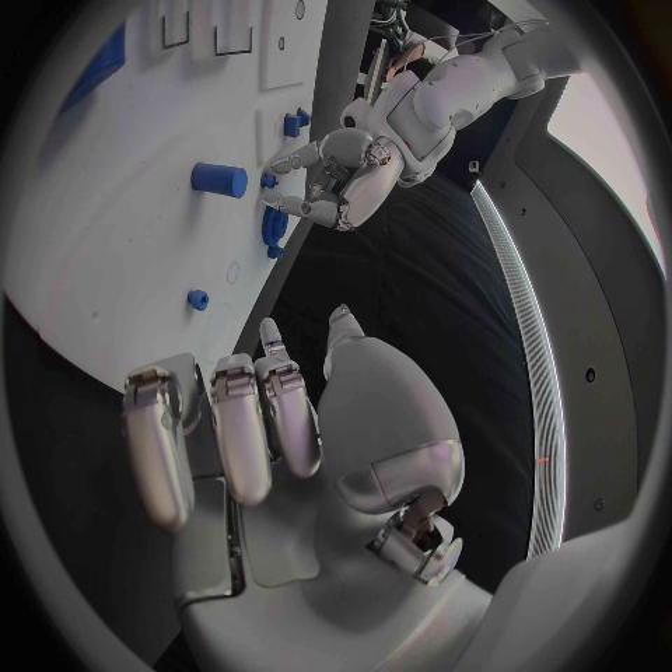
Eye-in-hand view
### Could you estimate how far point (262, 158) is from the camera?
6.5 inches

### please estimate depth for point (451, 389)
31.7 inches

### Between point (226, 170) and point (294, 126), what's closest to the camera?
point (226, 170)

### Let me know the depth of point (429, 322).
37.1 inches

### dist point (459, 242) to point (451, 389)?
47.0 inches

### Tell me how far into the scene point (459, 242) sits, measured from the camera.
54.4 inches

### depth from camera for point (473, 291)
45.1 inches

